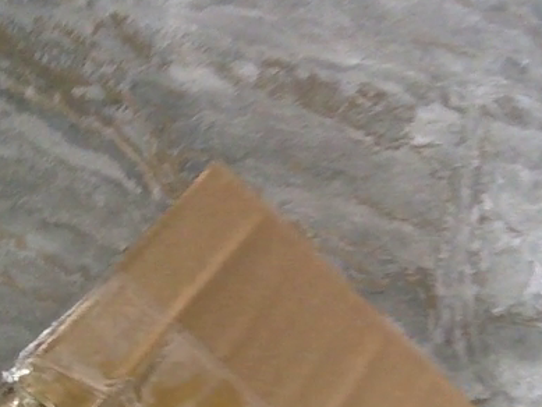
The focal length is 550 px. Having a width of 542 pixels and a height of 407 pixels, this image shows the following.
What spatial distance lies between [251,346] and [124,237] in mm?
176

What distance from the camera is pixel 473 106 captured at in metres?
0.420

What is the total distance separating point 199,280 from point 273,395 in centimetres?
3.3

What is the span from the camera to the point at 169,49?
32.7cm

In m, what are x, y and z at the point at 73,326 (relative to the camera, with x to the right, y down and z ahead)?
(-0.041, 0.026, 0.116)

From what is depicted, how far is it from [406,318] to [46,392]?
0.910 ft

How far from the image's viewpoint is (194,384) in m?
0.124

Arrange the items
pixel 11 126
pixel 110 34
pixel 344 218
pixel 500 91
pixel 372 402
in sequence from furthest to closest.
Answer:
pixel 500 91 → pixel 344 218 → pixel 110 34 → pixel 11 126 → pixel 372 402

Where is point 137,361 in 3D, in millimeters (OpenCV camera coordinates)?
(-29, 35, 120)

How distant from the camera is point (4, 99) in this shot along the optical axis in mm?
285

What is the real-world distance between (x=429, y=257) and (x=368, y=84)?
0.127 meters

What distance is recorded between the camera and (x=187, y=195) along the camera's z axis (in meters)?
0.133

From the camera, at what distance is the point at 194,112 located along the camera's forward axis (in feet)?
1.063

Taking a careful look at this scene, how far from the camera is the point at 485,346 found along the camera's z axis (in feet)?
1.222

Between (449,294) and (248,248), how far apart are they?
271 mm

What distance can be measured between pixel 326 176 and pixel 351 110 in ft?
0.173

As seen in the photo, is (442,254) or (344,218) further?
(442,254)

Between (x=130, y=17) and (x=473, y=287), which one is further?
(x=473, y=287)

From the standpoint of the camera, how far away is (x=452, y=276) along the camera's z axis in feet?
1.227

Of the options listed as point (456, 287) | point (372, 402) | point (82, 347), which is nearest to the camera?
point (82, 347)

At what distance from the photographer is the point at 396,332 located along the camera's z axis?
14.9 centimetres

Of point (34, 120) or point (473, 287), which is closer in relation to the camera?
point (34, 120)

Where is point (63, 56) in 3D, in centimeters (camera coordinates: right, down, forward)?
(-10.8, -7.6, 30.2)
